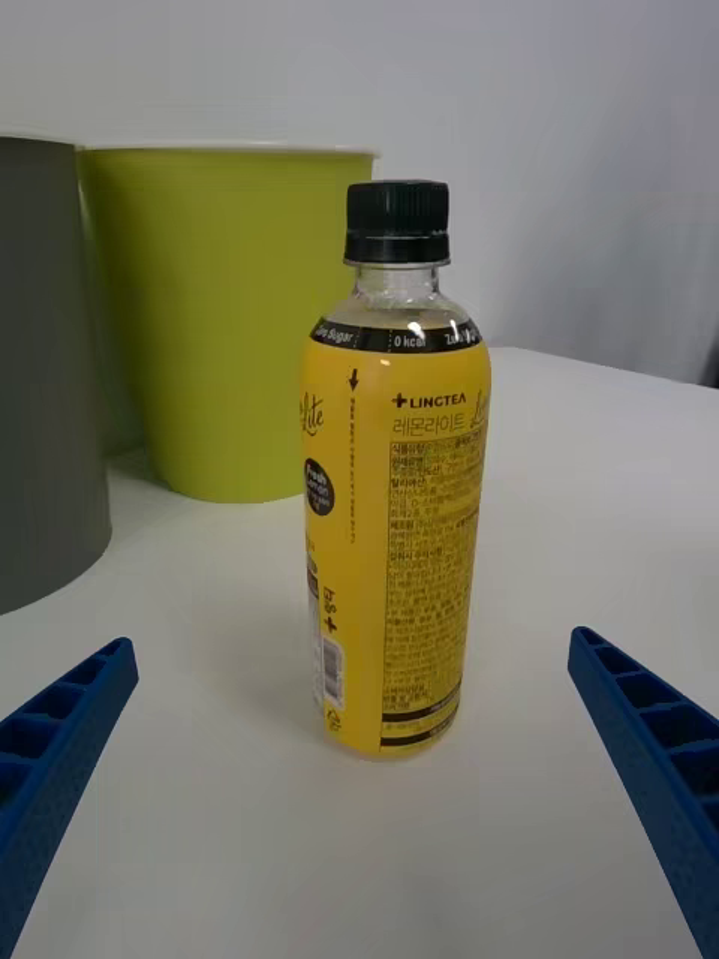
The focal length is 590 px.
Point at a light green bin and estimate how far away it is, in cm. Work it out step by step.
Location: (225, 309)
Edges: (229, 150), (229, 502)
Apparent size = 502 - 150 = 352 px
Real size ≈ 22.4 cm
Depth = focal length * real size / apparent size = 590 * 22.4 / 352 = 37.5 cm
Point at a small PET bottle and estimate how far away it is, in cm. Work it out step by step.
Location: (393, 493)
Edges: (303, 469), (483, 469)
Apparent size = 483 - 303 = 180 px
Real size ≈ 5.9 cm
Depth = focal length * real size / apparent size = 590 * 5.9 / 180 = 19.3 cm
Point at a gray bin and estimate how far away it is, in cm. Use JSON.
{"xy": [38, 373], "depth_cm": 28.4}
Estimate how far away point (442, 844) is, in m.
0.20
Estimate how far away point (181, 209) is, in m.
0.33
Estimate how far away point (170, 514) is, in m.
0.41
